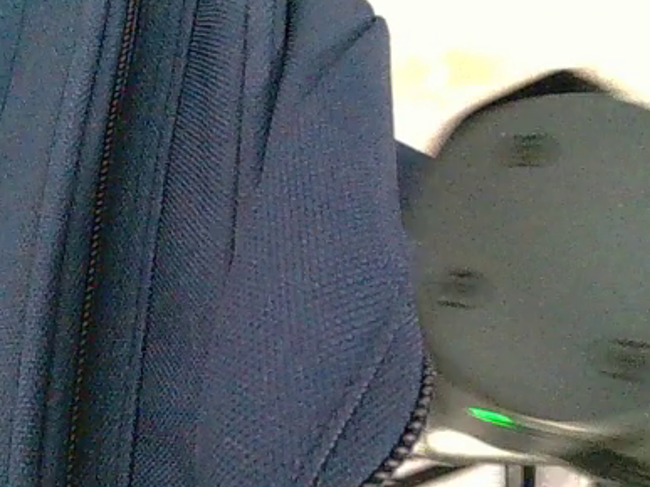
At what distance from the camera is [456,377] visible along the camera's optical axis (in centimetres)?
10.9

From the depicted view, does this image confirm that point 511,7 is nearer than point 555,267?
No

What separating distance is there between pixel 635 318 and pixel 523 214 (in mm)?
24

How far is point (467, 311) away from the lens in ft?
0.367

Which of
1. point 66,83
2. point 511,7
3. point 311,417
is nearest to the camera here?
point 311,417

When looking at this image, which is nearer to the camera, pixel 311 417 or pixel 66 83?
pixel 311 417

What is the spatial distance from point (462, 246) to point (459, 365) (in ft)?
0.066

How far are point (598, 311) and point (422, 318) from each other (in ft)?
0.088

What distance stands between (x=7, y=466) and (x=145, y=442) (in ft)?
0.078

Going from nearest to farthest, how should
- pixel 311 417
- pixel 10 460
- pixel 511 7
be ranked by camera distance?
pixel 311 417, pixel 10 460, pixel 511 7

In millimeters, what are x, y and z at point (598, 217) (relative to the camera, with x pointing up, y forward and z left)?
(4, 113, -43)

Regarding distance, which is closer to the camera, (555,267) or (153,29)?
(555,267)

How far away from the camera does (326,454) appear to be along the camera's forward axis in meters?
0.076

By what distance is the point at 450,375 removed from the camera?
0.109 m

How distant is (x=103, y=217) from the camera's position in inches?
4.92

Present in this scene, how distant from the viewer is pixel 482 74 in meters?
0.397

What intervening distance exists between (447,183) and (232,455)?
6.3cm

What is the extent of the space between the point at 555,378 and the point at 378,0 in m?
0.337

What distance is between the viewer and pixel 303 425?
3.07 inches

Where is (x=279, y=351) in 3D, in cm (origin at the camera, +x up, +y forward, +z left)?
(-1.4, 8.5, 0.6)

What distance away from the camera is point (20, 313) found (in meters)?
0.112

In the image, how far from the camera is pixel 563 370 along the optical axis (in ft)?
0.350

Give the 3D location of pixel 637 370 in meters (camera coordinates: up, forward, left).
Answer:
(-0.019, 0.105, -0.047)
